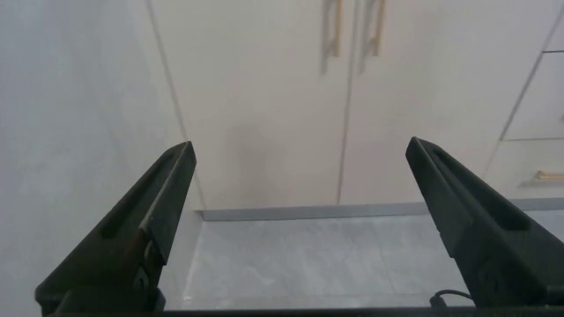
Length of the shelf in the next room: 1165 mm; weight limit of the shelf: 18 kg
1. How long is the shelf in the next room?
The shelf in the next room is 1165 mm long.
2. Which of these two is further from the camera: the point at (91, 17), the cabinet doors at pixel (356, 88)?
the cabinet doors at pixel (356, 88)
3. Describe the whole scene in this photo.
The view looks past two dark gripper fingers towards a row of pale cabinets with light-coloured handles. A plain grey floor runs up to a grey strip along the bottom of the cabinets. A short piece of black cable shows near the bottom right.
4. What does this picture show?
It shows pale cabinets standing on a grey floor, seen between the two dark fingers of a gripper.
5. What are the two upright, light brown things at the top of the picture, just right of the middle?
Cabinet door handles.
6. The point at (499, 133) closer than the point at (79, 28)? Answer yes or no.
no
